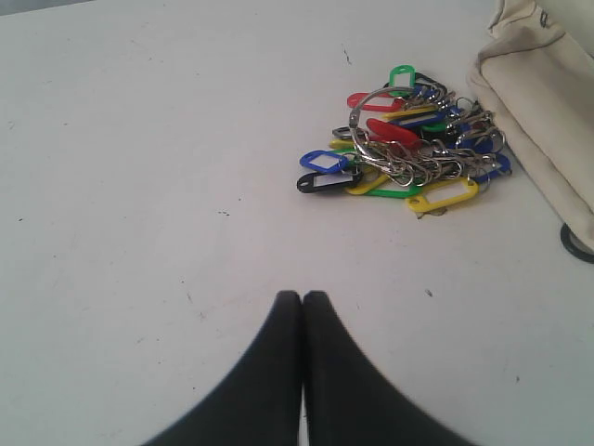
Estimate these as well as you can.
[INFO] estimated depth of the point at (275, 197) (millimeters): 325
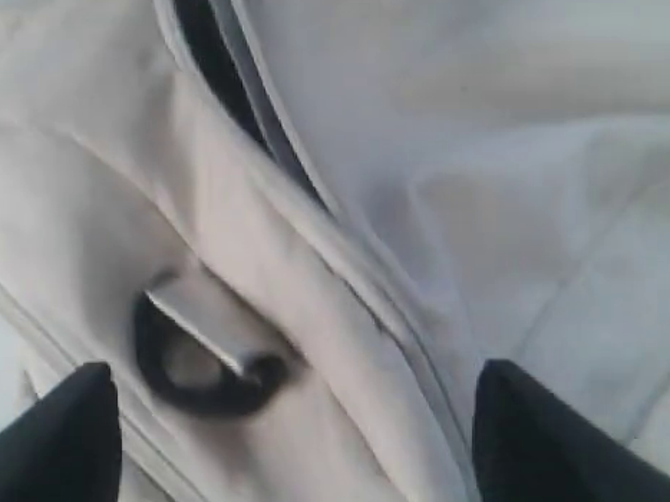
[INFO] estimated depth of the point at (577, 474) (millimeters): 85
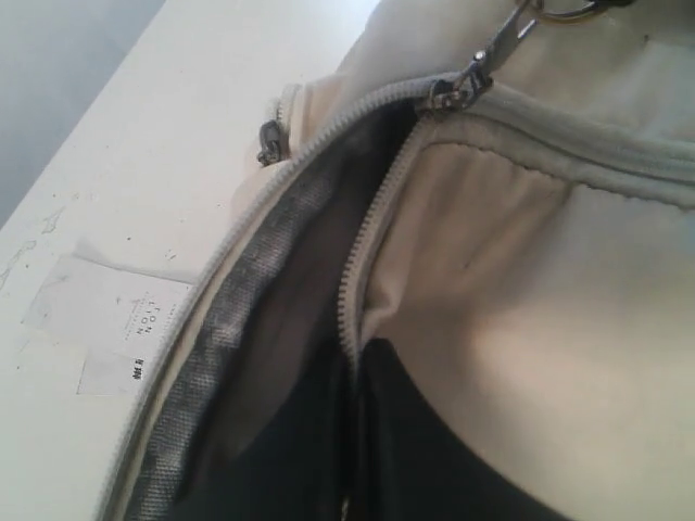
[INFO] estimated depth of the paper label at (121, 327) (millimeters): 321
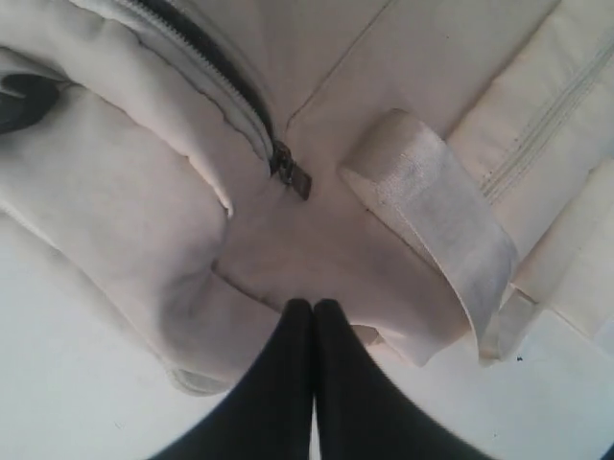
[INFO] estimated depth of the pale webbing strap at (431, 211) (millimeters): 213
